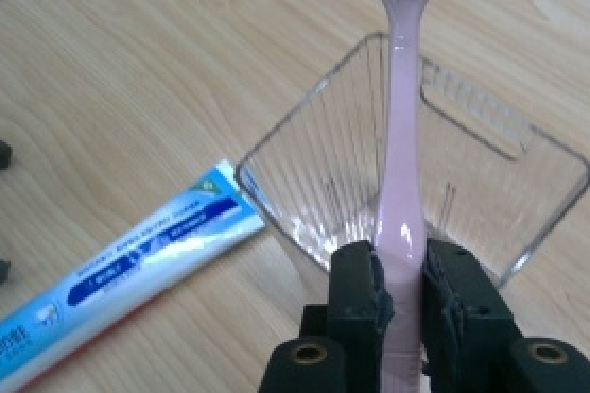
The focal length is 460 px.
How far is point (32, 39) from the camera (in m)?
0.387
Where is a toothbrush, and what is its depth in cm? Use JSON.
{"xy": [400, 234], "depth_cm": 9.5}
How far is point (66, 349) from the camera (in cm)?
25.5
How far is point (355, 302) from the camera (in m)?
0.078
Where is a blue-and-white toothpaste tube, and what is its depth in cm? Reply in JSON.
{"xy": [206, 219], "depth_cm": 28.3}
